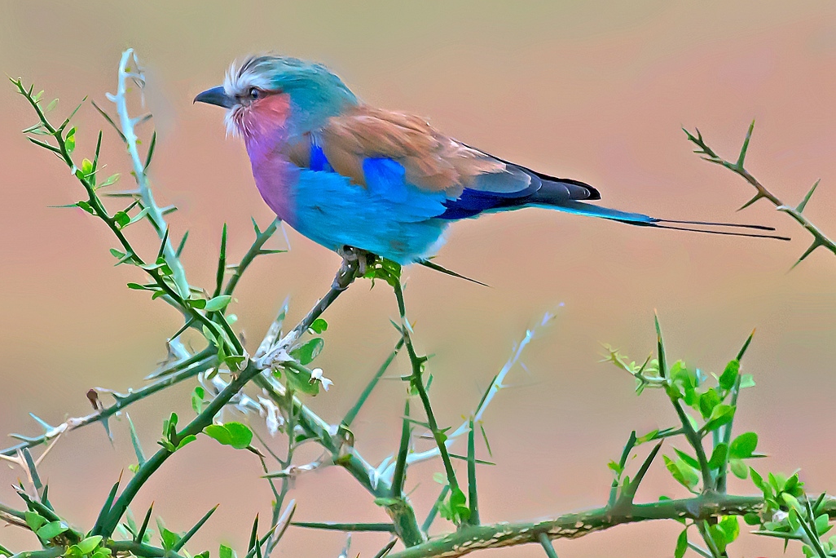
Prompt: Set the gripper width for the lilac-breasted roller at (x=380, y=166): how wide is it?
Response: The lilac-breasted roller at (x=380, y=166) is roughly 8.3 cm across.

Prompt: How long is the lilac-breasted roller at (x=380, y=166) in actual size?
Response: The physical length of the lilac-breasted roller at (x=380, y=166) comes to roughly 35.5 cm.

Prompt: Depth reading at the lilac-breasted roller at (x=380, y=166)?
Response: Looking through the camera, the lilac-breasted roller at (x=380, y=166) is about 89.9 cm away.

